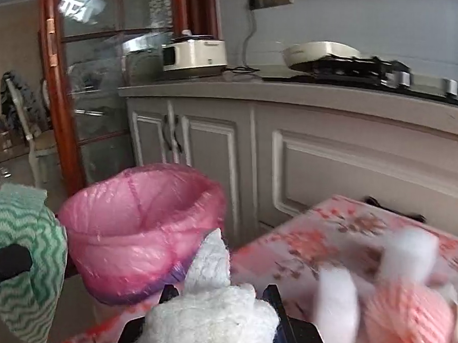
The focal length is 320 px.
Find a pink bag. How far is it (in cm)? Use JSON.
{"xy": [123, 218], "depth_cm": 56.6}
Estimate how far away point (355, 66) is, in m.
0.681
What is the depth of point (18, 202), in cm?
13.9
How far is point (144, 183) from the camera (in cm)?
55.9
